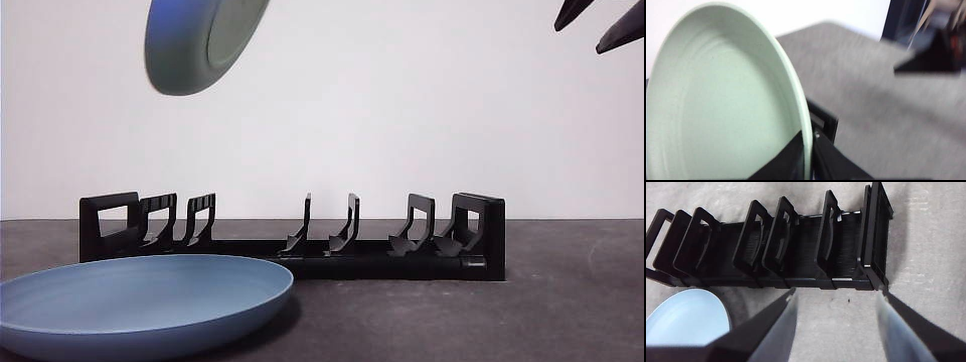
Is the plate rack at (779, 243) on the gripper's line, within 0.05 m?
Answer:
no
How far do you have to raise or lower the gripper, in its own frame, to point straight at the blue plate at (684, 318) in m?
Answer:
0.206 m down
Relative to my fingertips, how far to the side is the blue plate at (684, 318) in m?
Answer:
0.248 m to the left
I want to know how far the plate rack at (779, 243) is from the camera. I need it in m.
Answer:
0.390 m
